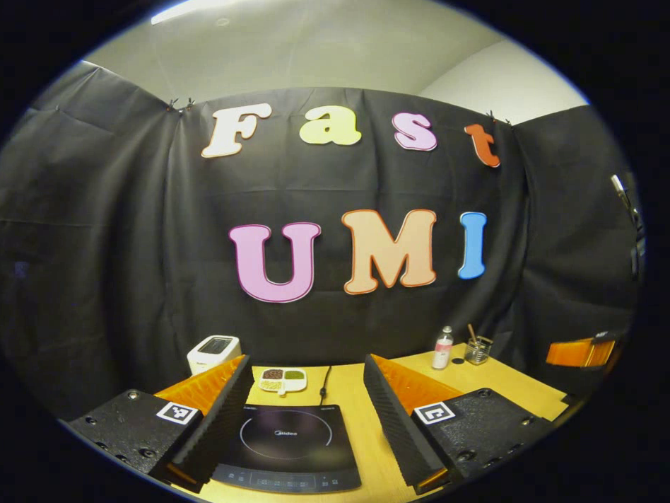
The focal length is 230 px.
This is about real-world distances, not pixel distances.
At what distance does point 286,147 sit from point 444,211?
63.1cm

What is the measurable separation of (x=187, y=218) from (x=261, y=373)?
674 millimetres

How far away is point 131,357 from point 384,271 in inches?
36.58

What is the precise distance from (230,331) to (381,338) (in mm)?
541

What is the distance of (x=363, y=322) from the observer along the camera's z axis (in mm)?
734

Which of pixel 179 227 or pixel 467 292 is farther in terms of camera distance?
pixel 467 292

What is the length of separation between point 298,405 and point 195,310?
50.7 cm

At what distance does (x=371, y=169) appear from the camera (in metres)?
0.734

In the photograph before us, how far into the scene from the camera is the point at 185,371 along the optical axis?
24.37 inches

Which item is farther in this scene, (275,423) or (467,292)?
(467,292)

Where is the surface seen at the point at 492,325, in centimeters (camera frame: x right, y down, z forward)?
(72.1, 35.9, 78.0)

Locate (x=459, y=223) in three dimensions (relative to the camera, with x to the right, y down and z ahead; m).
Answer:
(0.494, -0.128, 0.793)

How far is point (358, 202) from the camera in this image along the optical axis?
729 mm

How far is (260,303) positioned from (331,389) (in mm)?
393

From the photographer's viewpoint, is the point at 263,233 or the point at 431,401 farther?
the point at 263,233

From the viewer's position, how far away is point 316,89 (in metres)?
0.717

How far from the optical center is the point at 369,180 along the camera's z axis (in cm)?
73.5

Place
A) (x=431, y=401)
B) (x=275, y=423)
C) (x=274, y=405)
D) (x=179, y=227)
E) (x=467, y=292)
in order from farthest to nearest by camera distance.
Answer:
(x=467, y=292) > (x=179, y=227) > (x=274, y=405) > (x=275, y=423) > (x=431, y=401)

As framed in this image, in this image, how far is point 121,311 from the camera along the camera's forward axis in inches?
17.70

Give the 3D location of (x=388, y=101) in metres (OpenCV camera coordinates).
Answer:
(0.253, -0.733, 0.755)

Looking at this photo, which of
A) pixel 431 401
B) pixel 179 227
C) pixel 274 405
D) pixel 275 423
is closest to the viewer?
pixel 431 401

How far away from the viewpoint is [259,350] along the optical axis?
69.2 centimetres

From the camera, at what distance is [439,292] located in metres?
0.783
